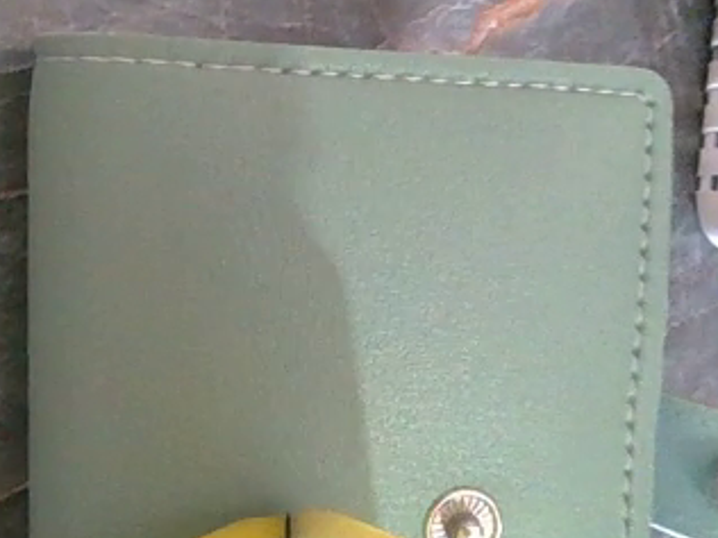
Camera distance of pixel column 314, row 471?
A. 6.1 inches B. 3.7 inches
B
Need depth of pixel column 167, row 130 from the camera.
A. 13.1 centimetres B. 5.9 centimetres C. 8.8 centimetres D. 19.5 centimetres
C
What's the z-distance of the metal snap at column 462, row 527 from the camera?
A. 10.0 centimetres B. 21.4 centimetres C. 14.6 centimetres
A
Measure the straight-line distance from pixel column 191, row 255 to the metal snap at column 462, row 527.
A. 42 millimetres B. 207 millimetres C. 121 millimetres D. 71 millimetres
A
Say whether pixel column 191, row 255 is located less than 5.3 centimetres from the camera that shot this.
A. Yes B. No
B
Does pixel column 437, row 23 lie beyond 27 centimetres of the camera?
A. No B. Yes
A
